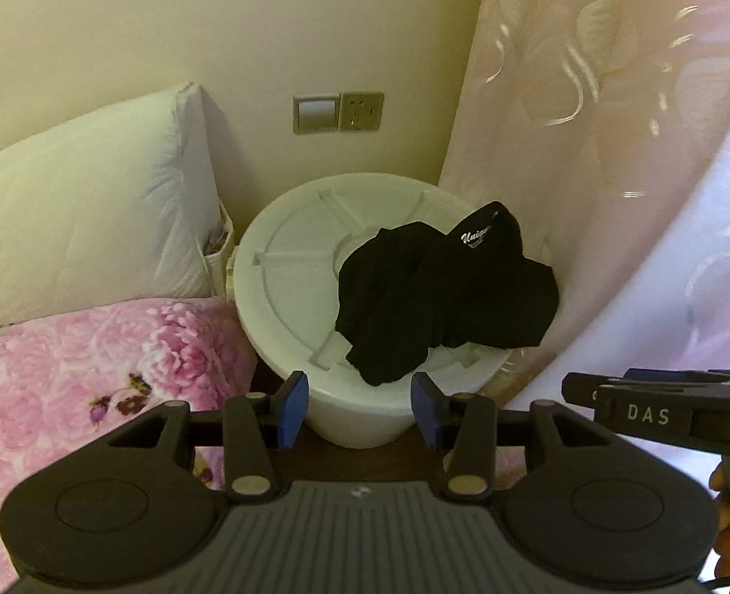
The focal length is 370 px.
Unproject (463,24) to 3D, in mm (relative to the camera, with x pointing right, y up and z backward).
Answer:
(185, 502, -528)

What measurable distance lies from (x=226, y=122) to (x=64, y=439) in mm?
601

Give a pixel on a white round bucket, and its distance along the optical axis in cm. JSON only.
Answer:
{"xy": [293, 282], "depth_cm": 57.2}

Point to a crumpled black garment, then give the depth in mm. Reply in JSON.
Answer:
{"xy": [441, 291], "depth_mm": 480}

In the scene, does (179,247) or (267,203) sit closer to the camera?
(179,247)

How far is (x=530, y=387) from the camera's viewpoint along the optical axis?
522 millimetres

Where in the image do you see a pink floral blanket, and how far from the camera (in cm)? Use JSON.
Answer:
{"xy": [70, 380], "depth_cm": 42.9}

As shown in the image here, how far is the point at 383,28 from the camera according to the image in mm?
515

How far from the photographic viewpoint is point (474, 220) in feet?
1.672

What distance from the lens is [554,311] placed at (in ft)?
1.778

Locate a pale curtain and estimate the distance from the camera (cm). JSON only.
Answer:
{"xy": [614, 172], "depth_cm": 37.0}

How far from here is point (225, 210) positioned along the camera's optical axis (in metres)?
0.687

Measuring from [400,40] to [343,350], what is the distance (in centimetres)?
53.8

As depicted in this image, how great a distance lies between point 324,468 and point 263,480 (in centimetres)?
93.4

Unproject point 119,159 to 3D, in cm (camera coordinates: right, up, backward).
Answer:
(-34.7, 19.2, -41.1)

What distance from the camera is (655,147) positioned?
0.967 ft

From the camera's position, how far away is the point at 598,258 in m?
0.444

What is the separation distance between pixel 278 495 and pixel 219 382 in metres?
0.537

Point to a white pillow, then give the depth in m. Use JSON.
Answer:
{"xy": [85, 221], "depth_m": 0.422}

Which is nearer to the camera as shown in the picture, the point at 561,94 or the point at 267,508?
the point at 267,508

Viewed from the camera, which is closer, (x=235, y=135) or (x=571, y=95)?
(x=571, y=95)

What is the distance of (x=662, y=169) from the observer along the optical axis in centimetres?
29.7
